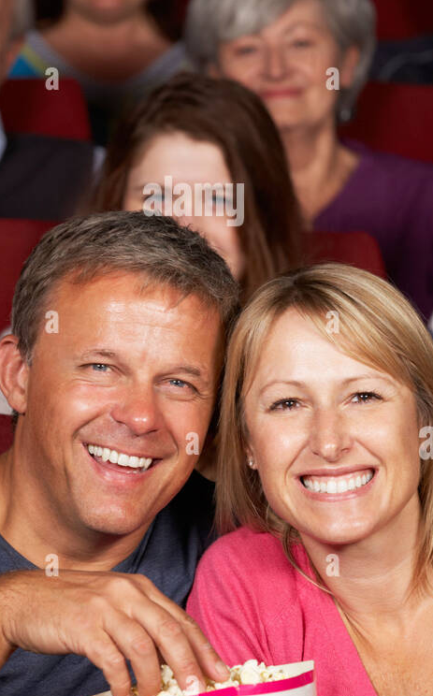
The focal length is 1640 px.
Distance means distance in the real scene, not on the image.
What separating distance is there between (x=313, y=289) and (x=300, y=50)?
0.92 metres

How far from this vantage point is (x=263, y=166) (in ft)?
5.07

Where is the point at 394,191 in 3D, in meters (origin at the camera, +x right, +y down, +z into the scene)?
(0.20, -0.18, 1.88)

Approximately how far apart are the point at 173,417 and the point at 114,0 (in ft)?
4.35

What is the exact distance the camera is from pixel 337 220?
1874mm

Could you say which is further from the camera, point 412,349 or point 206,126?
point 206,126

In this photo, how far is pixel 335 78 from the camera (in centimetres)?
193

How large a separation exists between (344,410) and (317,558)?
0.11 meters

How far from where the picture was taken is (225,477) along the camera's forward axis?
112cm

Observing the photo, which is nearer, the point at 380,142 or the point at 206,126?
the point at 206,126

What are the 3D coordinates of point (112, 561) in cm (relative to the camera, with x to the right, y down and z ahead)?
(-7, 15, 114)

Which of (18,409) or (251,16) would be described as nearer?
(18,409)

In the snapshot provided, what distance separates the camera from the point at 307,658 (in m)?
1.08

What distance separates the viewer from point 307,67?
1926 millimetres

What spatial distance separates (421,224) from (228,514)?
31.1 inches

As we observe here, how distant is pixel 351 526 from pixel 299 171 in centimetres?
93

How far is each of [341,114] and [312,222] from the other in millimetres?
185

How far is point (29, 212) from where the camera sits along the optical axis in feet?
6.31

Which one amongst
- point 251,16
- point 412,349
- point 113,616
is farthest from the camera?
point 251,16

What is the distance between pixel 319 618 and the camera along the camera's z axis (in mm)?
1097

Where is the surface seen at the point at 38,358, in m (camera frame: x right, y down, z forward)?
(-0.12, 0.01, 1.12)

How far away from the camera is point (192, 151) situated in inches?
60.5

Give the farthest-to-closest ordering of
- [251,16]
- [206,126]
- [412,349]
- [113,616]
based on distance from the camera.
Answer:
[251,16] > [206,126] > [412,349] > [113,616]
